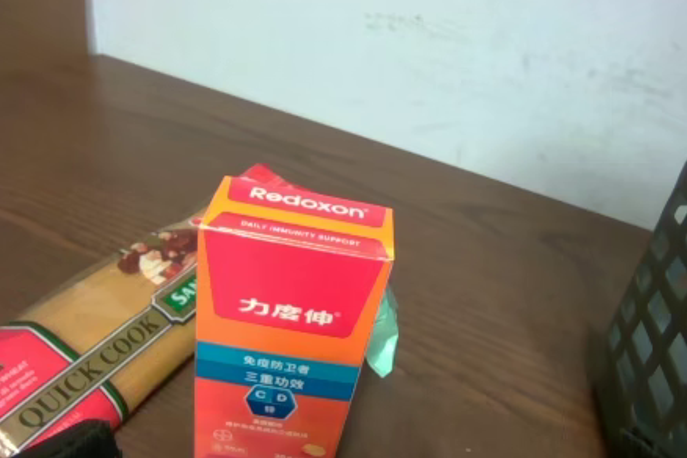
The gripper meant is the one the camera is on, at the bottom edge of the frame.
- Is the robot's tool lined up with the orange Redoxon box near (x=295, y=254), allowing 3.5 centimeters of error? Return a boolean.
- True
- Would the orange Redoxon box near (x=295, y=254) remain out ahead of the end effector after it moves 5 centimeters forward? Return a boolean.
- True
